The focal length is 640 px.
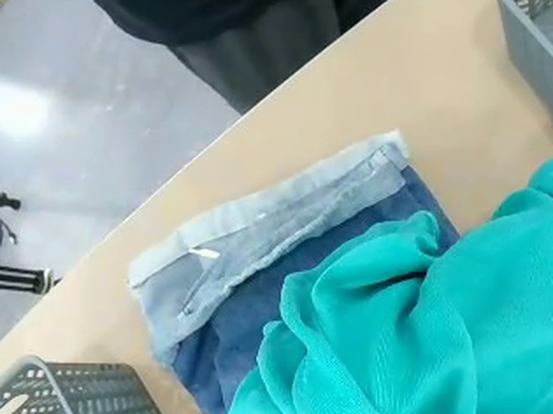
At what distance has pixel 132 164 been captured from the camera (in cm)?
163.7

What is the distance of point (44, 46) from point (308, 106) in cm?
155.0

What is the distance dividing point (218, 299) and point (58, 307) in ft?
0.809

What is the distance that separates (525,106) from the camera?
18.72 inches

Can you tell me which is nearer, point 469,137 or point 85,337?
point 469,137

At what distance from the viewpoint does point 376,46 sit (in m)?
0.526

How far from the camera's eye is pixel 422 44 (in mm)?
513

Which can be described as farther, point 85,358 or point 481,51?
point 85,358

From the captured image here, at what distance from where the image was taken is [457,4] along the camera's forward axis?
1.668ft

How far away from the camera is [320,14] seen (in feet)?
2.441

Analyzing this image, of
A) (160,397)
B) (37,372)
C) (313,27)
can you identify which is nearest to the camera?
(37,372)

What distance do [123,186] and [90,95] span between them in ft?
1.003

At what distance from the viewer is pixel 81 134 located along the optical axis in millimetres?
1716

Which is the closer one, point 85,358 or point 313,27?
point 85,358

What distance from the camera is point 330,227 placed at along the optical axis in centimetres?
43.5

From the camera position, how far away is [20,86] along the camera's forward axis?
184.1cm

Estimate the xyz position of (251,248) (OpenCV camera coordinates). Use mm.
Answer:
(-18, 30, 466)

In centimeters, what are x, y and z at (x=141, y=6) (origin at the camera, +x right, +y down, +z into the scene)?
(-13.7, -20.1, 60.5)

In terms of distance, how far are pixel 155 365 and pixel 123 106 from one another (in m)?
1.243

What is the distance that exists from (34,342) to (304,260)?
329 mm

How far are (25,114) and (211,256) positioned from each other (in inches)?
60.08

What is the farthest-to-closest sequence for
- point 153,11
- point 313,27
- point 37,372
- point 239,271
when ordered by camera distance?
point 313,27 > point 153,11 > point 37,372 > point 239,271

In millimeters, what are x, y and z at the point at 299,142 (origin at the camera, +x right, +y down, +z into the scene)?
(19, -54, 535)
